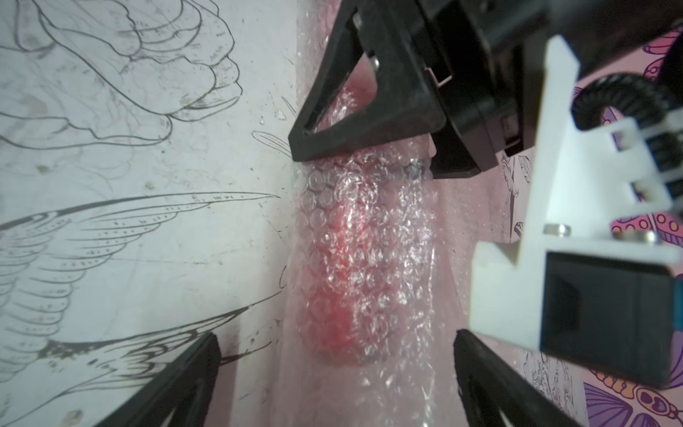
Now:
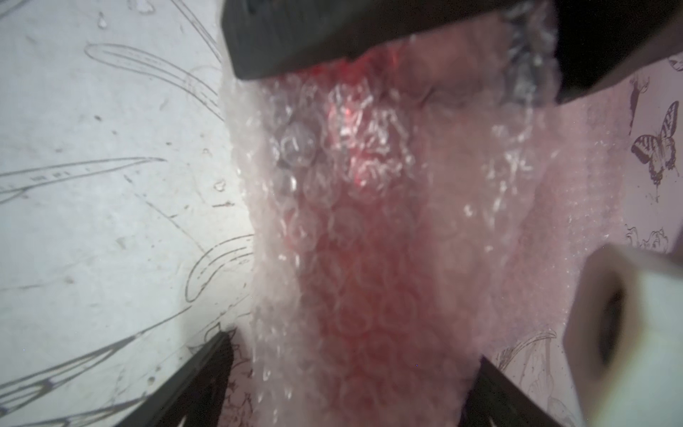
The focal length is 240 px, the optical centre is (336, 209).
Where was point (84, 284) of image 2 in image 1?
[227, 266]
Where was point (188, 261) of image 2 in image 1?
[283, 261]
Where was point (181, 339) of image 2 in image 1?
[272, 313]
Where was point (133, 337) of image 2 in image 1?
[247, 308]
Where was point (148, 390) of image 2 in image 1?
[250, 348]
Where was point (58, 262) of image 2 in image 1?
[216, 249]
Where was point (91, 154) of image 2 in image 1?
[245, 188]
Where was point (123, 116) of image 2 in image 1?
[263, 170]
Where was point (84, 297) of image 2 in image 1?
[225, 275]
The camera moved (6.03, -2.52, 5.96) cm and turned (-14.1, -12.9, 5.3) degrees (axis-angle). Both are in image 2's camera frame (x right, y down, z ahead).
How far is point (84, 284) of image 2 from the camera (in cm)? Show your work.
In image 1: (227, 266)
Lens distortion: small
With the camera's turn undone = (227, 266) rotated by (14.1, 12.9, -5.3) degrees = (292, 210)
Disparity in x = 292 - 84 = 208 px
Pixels from centre = 292 - 336 = -44 px
Depth = (focal length * move right - pixels from centre * move ahead) / disparity = (240 * 6.03 - (-44) * 5.96) / 208 = (1447.2 - (-262.24)) / 208 = 1709.44 / 208 = 8.2 cm
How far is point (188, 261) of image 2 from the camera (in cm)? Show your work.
In image 1: (283, 261)
Lens distortion: small
With the camera's turn undone = (283, 261) rotated by (14.1, 12.9, -5.3) degrees = (341, 203)
Disparity in x = 341 - 188 = 153 px
Pixels from centre = 341 - 336 = 5 px
Depth = (focal length * move right - pixels from centre * move ahead) / disparity = (240 * 6.03 - 5 * 5.96) / 153 = (1447.2 - 29.8) / 153 = 1417.4 / 153 = 9.3 cm
